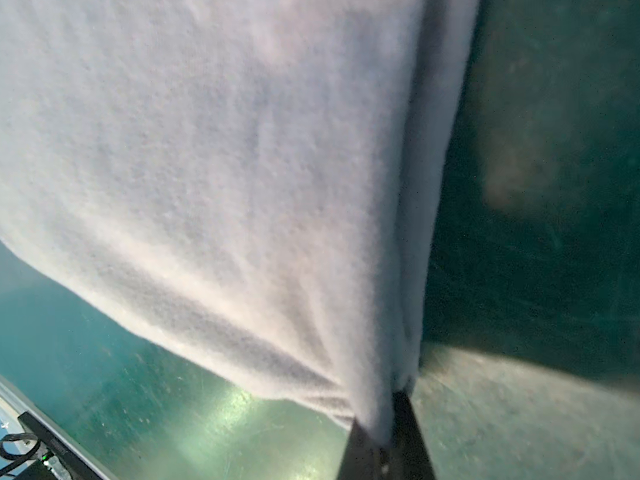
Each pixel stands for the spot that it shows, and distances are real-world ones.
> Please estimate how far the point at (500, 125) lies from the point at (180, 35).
0.060 meters.
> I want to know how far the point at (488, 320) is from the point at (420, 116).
0.048 meters.
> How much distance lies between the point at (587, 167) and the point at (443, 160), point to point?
0.026 meters.
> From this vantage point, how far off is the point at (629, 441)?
0.082 meters.
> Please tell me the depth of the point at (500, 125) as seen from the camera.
0.069 meters.
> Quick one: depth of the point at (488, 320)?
0.090 meters.
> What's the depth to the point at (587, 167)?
0.063 meters.
